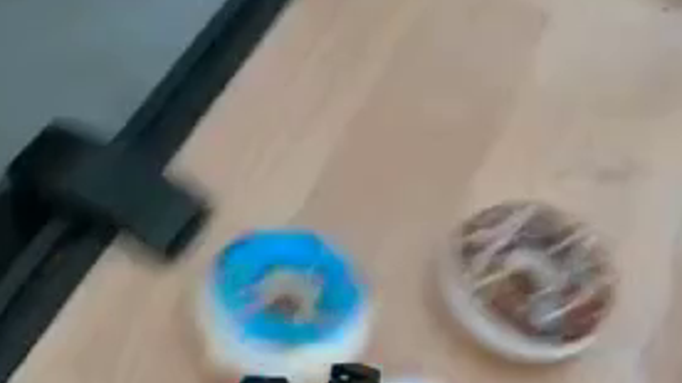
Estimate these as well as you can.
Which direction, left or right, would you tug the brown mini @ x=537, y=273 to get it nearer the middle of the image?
Left.
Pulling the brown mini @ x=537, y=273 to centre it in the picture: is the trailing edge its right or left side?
Right.
